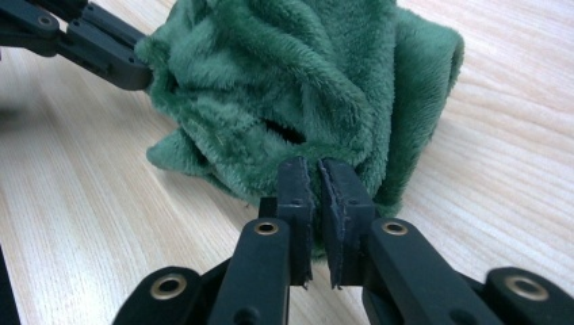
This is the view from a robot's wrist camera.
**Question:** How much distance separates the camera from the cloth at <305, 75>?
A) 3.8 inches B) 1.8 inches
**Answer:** A

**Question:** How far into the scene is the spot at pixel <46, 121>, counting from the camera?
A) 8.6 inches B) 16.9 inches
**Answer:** A

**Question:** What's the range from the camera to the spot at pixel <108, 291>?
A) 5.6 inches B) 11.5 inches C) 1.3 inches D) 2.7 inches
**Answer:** A

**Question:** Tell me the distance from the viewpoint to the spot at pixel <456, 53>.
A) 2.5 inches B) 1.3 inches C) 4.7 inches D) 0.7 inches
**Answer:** C

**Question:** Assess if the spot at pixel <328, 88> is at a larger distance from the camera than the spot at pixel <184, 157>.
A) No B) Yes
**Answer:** A

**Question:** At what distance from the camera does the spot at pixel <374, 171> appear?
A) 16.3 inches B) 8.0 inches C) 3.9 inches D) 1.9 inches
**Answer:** C

